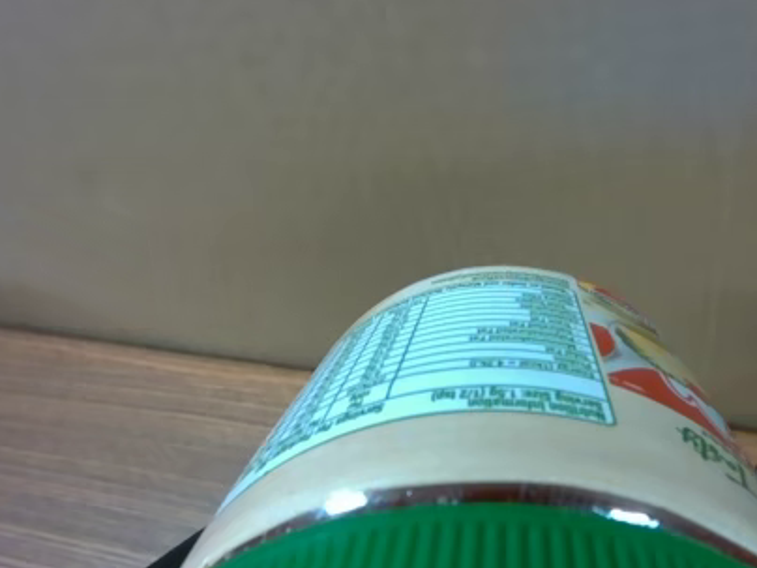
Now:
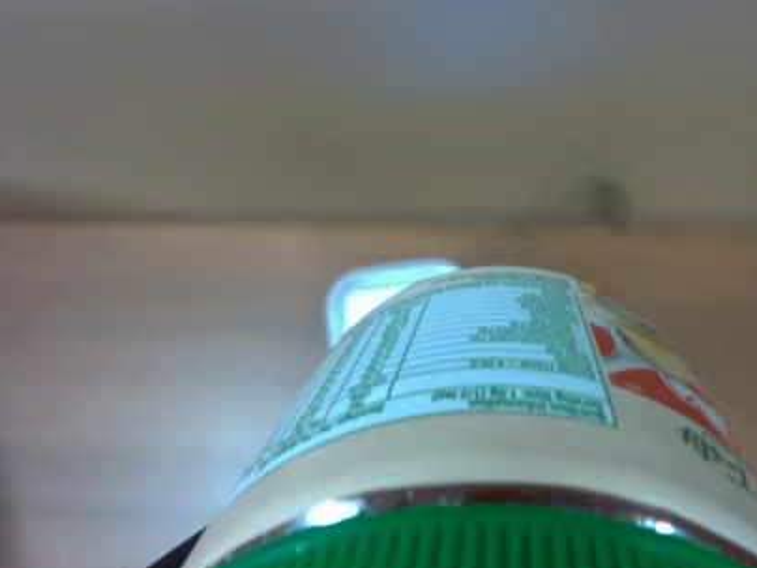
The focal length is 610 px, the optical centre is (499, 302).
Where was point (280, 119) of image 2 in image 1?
[346, 186]
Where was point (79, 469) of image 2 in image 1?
out of view
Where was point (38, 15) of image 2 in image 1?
out of view
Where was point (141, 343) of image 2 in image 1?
[42, 557]
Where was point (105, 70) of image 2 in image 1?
[63, 68]
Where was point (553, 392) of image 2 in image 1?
moved
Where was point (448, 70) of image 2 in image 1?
[742, 75]
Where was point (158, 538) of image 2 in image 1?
out of view
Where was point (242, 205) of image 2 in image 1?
[271, 344]
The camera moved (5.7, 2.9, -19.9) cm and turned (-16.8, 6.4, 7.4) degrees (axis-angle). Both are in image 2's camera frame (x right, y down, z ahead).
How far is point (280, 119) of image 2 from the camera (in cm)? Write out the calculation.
In image 1: (346, 186)
Lens distortion: small
Without the rotation = (346, 186) rotated by (16.8, -6.4, -7.4) degrees = (222, 5)
Shift in y = 5 - 119 = -114 px
Pixels from centre = 5 - 302 = -297 px
Depth = (focal length · move down - pixels from centre · move ahead) / shift = (610 · 2.9 - (-297) · (-19.9)) / (-114) = (1769 - 5910.3) / (-114) = -4141.3 / (-114) = 36.3 cm
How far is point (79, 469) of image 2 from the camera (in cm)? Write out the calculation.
In image 1: out of view, so can't triangulate
Depth ≈ 43.1 cm
